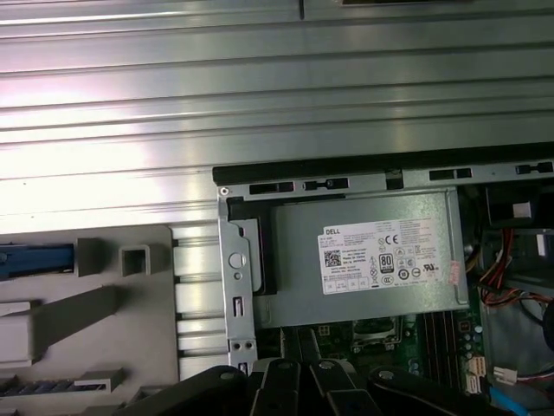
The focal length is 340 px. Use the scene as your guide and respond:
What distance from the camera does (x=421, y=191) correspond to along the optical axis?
0.218 meters

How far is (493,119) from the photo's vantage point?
39.1 centimetres

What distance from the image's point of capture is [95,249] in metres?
0.356

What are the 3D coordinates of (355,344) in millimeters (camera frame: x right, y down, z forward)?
(80, 134, 347)

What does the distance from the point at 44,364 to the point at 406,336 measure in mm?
380

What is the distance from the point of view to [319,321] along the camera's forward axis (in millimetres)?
214

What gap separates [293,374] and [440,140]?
35.9 cm

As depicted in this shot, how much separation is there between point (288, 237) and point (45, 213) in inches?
12.04

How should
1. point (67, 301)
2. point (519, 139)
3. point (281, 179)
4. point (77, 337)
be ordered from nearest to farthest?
point (281, 179)
point (67, 301)
point (77, 337)
point (519, 139)

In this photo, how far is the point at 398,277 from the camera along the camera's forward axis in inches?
8.54

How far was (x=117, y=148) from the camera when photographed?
0.378 meters

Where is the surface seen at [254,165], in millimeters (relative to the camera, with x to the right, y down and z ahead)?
(-14, -28, 209)

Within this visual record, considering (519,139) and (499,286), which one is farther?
(519,139)

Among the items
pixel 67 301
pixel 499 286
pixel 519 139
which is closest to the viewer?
pixel 67 301

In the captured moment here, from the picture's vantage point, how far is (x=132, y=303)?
363 millimetres

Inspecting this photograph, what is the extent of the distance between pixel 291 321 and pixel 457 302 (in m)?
0.107

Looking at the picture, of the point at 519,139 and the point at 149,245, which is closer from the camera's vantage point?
the point at 149,245

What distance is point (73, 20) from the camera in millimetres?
384

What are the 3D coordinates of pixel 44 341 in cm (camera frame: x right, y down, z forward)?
(-16.3, 9.0, 23.7)

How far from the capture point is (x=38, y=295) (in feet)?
1.176

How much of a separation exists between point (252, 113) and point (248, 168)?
0.195m

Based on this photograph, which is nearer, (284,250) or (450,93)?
(284,250)

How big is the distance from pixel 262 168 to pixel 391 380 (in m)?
0.138
